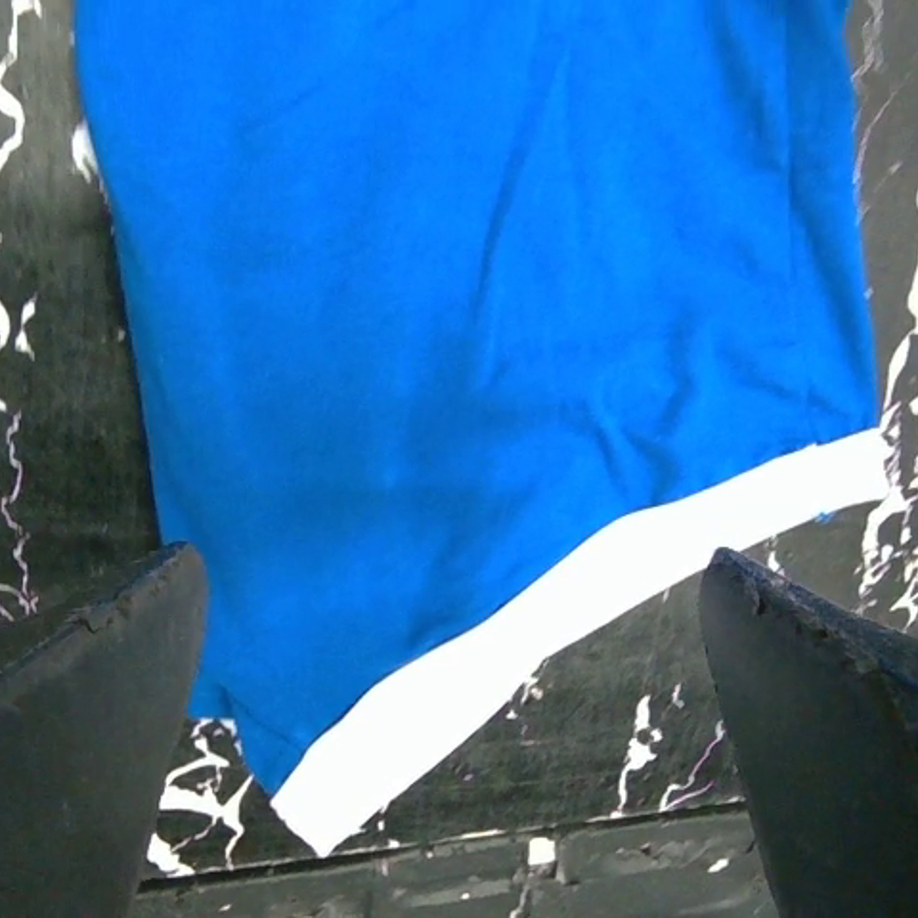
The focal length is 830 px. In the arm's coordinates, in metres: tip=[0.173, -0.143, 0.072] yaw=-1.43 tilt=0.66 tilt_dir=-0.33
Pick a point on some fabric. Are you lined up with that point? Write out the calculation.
Fabric: at (486, 211)
Going straight down, the gripper lands at: (381, 482)
Offset right in the picture ~ 0.026 m
Offset up in the picture ~ 0.062 m
Picture right, in the arm's axes = (cos(yaw), sin(yaw)) = (cos(-1.43), sin(-1.43)) = (0.140, -0.990)
Picture up, in the arm's axes = (-sin(yaw), cos(yaw)) = (0.990, 0.140)
Move = offset right * picture right + offset up * picture up = 0.026 * (0.140, -0.990) + 0.062 * (0.990, 0.140) = (0.065, -0.017) m
New position = tip + move = (0.173, -0.143) + (0.065, -0.017) = (0.238, -0.160) m
Distance to move = sqrt(0.065**2 + (-0.017)**2) = 0.067 m
Lined up (within 0.02 m)? 0.067 >= 0.02, so no
